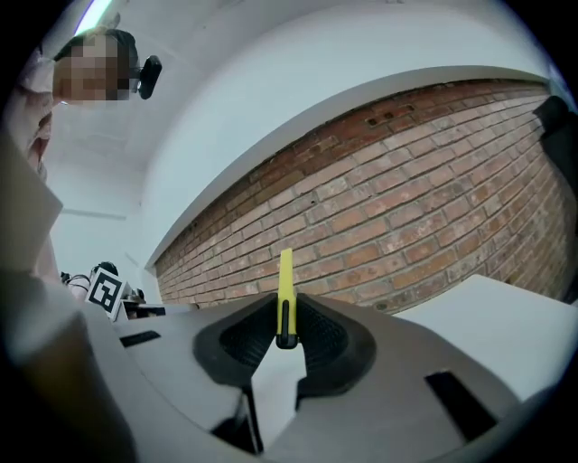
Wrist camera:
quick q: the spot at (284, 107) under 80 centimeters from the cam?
yes
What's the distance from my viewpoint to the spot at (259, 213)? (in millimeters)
It's about 563 millimeters away.
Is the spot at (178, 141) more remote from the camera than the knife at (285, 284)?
yes
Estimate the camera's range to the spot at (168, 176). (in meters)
0.804 meters, roughly.
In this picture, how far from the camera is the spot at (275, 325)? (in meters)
I'd say 0.099 meters.
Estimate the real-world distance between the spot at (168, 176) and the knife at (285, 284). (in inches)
Somewhere around 49.1 inches.
